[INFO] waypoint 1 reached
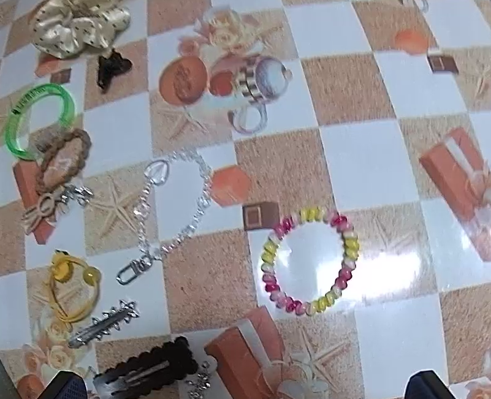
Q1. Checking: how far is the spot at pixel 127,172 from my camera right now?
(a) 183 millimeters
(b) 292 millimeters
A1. b

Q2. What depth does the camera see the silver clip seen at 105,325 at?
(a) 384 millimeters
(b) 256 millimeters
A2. b

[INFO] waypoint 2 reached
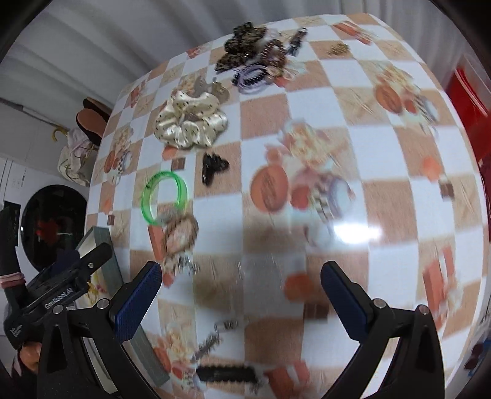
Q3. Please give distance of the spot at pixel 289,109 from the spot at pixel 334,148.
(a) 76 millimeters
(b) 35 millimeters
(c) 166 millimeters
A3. a

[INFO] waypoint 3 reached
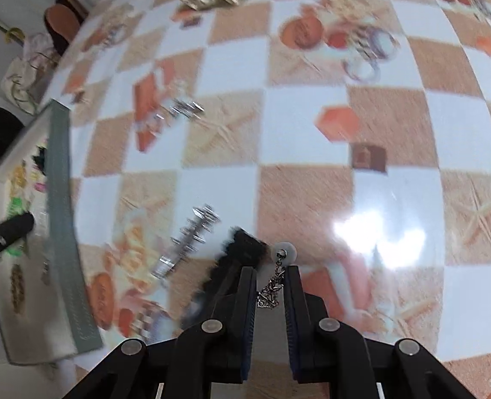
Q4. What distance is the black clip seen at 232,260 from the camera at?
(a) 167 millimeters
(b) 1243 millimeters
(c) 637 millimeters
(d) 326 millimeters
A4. a

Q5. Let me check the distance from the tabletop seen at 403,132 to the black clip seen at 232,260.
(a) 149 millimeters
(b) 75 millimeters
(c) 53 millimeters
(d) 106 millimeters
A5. a

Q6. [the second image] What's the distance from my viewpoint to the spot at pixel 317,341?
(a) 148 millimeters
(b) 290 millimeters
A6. a

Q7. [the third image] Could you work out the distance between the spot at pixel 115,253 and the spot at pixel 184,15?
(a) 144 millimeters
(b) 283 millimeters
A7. b

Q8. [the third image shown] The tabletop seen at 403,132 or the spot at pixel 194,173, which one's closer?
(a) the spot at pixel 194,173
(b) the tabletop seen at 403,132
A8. b

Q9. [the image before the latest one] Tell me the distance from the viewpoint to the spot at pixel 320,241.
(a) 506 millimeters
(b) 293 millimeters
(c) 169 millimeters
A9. c

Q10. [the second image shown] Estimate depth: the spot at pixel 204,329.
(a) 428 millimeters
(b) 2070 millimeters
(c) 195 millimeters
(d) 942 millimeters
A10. c

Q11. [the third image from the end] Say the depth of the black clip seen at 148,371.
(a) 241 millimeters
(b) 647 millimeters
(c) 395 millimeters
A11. a

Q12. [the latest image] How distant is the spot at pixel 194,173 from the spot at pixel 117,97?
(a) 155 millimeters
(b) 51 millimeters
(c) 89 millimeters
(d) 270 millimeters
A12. a

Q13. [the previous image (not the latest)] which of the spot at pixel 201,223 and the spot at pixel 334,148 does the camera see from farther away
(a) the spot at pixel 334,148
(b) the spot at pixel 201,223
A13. b

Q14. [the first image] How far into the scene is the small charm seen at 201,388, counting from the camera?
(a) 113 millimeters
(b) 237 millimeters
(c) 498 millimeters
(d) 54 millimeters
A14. b

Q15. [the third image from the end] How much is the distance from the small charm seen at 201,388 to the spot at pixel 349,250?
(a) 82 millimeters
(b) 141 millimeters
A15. b

